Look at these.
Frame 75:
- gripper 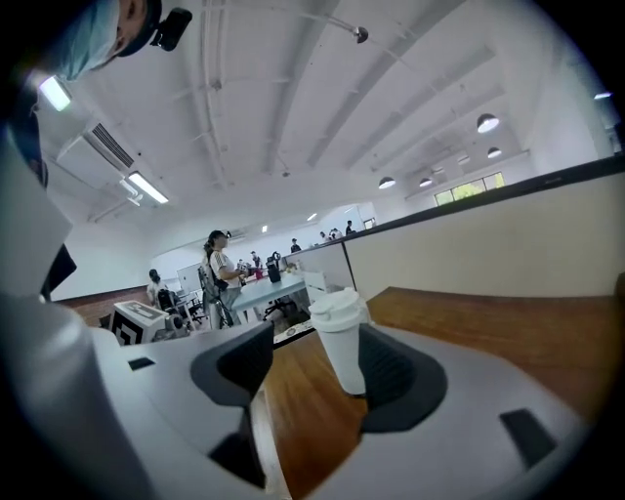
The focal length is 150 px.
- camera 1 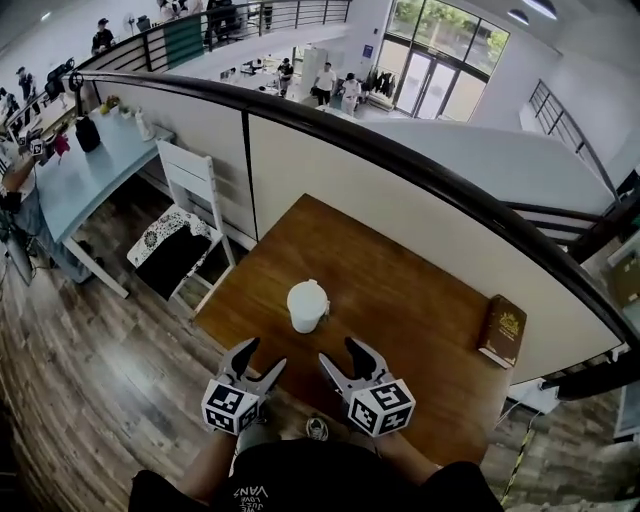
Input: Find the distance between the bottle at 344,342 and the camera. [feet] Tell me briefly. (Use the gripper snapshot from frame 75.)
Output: Roughly 0.6 ft from the viewpoint.
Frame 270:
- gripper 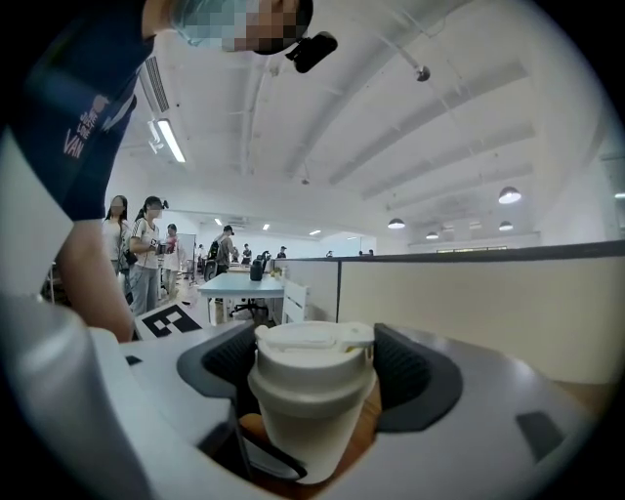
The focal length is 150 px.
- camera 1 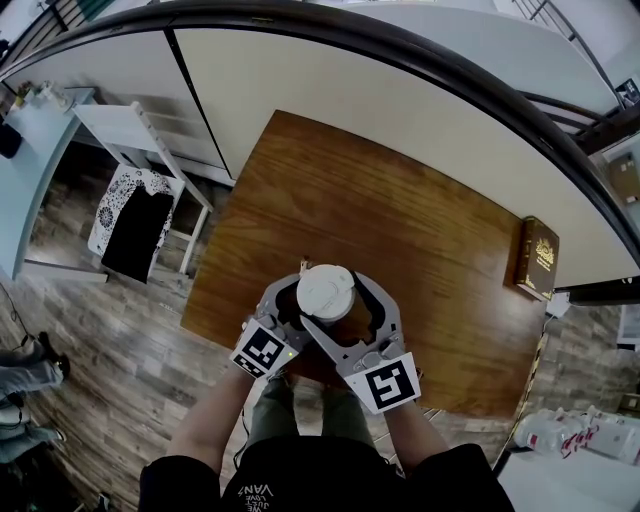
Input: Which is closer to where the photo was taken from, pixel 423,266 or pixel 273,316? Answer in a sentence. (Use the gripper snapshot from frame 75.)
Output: Pixel 423,266 sits closer.
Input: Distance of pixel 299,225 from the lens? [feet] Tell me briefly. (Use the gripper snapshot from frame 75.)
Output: Roughly 17.0 ft from the viewpoint.
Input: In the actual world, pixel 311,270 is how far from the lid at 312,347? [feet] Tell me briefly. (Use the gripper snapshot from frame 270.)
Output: About 3.2 ft.
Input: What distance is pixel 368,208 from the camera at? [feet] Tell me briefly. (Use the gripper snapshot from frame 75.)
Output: 17.6 ft or so.
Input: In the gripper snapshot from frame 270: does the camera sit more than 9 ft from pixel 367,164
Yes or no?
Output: yes
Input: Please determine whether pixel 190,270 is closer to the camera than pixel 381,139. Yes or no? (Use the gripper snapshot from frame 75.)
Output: no
